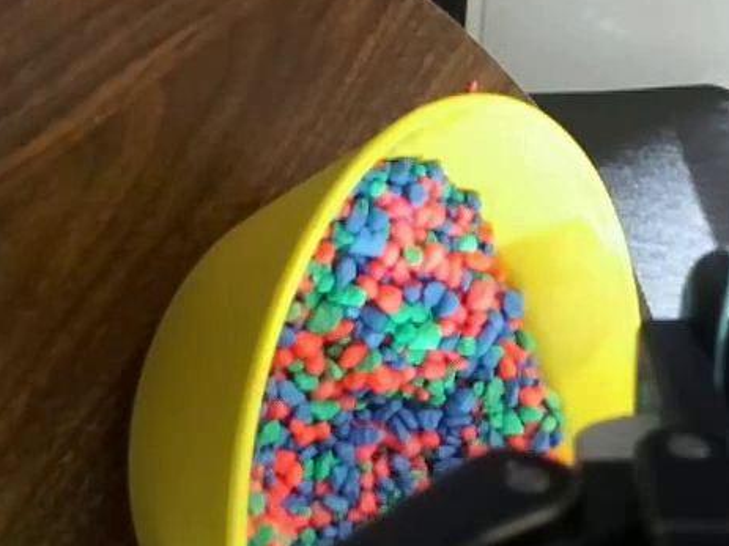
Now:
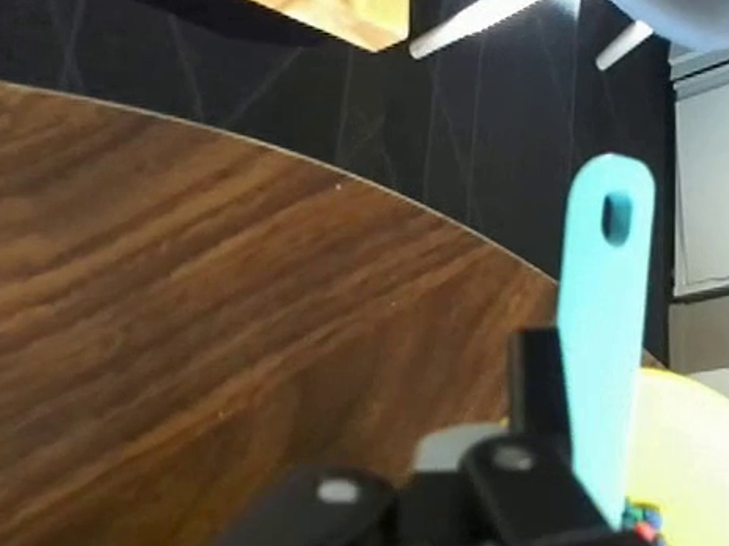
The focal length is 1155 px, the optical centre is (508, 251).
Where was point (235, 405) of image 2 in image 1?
[109, 108]
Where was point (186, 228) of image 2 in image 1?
out of view
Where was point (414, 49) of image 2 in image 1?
out of view
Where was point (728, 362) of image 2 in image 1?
out of view
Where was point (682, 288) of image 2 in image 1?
out of view
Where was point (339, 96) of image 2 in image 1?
out of view
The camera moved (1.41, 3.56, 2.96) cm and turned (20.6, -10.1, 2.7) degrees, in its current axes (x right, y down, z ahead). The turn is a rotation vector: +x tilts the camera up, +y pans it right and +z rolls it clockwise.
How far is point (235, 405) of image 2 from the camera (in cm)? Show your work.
Match in image 1: (109, 108)
Lens distortion: small
Corrected for the turn = (109, 108) rotated by (-20.6, 10.1, -2.7) degrees = (325, 541)
Shift in y = 541 − 405 = 136 px
Pixels from centre = 541 − 251 = 290 px
Depth = (focal length × move down − pixels from centre × move ahead) / shift = (1155 × 3.56 − 290 × 2.96) / 136 = (4111.8 − 858.4) / 136 = 3253.4 / 136 = 23.9 cm
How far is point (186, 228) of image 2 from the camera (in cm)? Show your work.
Match in image 1: out of view, so can't triangulate
Depth by eye ≈ 23.8 cm
